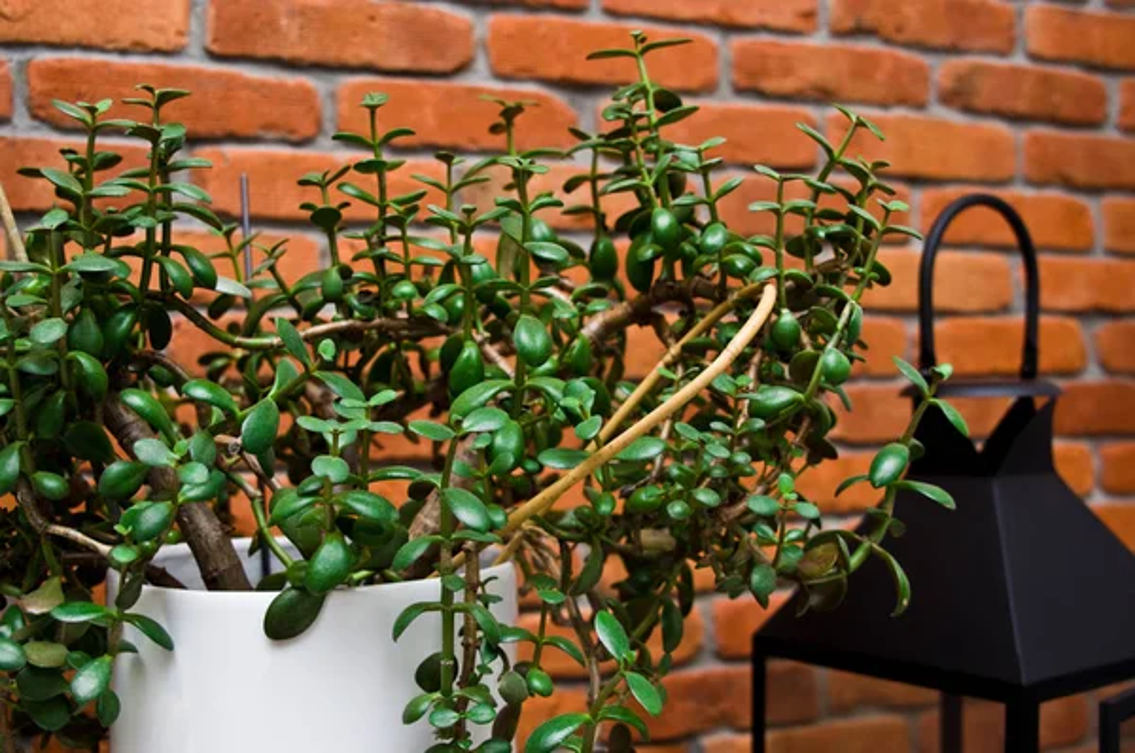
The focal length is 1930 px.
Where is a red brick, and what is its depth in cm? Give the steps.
Pixel: (199, 110)
Edge pixels: (29, 80), (316, 114)
Size in the image = √((316 - 29)² + (114 - 80)²) = 289 px
Physical size ≈ 20.6 cm
Depth = focal length × physical size / size in the image = 1930 × 20.6 / 289 = 137.6 cm
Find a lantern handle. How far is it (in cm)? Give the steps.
Pixel: (929, 279)
Edge pixels: (978, 193), (1022, 377)
Size in the image = √((1022 - 978)² + (377 - 193)²) = 189 px
Physical size ≈ 12.0 cm
Depth = focal length × physical size / size in the image = 1930 × 12.0 / 189 = 122.5 cm
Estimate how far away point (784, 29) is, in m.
1.577
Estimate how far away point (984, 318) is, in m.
1.671
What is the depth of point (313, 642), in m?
0.917
